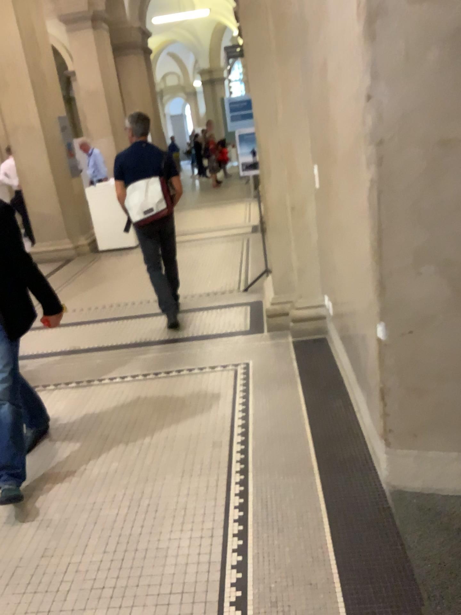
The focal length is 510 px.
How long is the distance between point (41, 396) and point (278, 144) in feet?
7.82

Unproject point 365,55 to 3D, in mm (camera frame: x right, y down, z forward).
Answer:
(431, -808, 1662)

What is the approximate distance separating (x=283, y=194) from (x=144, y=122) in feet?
4.55

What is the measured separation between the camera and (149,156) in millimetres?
4168

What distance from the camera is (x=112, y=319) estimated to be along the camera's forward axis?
15.6 ft

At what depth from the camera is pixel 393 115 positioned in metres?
1.70

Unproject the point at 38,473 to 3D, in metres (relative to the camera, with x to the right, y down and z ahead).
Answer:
(-0.98, 0.85, 2.62)

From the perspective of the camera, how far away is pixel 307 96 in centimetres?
290

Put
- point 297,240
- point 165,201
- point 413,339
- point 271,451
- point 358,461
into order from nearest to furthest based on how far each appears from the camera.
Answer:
point 413,339 → point 358,461 → point 271,451 → point 297,240 → point 165,201

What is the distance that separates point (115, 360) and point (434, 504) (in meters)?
2.52

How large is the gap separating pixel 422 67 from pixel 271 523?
1752mm

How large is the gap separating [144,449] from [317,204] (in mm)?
1982

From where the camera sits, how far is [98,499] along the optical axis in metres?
2.37

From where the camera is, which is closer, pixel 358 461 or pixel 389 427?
pixel 389 427

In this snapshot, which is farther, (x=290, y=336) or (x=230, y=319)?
(x=230, y=319)

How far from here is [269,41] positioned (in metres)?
3.35

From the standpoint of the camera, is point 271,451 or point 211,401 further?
point 211,401

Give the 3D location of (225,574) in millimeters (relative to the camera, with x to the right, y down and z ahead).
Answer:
(-21, 976, 1872)

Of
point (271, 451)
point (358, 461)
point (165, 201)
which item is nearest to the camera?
point (358, 461)

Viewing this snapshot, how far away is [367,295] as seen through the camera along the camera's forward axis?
2061 millimetres

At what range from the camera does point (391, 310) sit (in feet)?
6.35

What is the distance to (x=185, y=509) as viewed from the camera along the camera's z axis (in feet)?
7.33

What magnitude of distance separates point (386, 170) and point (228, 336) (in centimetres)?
247
